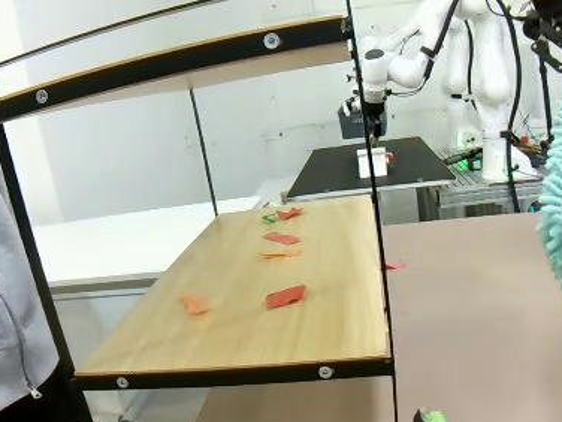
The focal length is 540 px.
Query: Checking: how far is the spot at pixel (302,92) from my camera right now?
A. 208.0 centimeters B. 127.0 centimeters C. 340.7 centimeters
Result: C. 340.7 centimeters
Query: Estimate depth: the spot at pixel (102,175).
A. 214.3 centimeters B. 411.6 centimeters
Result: A. 214.3 centimeters
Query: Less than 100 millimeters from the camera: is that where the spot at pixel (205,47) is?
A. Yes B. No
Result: B. No
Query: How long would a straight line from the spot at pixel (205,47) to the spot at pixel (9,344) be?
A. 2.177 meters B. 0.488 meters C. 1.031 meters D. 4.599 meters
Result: B. 0.488 meters
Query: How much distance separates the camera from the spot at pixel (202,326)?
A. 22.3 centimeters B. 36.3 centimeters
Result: B. 36.3 centimeters
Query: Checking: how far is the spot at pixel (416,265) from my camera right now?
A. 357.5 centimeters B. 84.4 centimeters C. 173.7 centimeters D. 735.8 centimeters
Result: B. 84.4 centimeters
